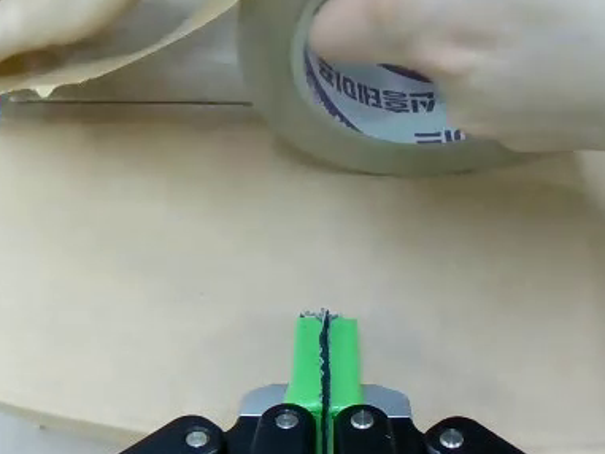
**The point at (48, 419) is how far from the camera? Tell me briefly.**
Estimated at 16.9 centimeters.

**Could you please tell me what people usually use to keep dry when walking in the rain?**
An umbrella or a raincoat.

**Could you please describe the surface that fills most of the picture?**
A plain, light tan surface.

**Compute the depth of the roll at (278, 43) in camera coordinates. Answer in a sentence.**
That's 15.3 centimeters.

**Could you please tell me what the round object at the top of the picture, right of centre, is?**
It is a roll of packing tape.

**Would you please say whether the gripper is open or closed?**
It is closed.

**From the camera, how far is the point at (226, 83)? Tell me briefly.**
21.9 centimeters, roughly.

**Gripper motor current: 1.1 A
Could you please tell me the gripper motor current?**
1.1 A

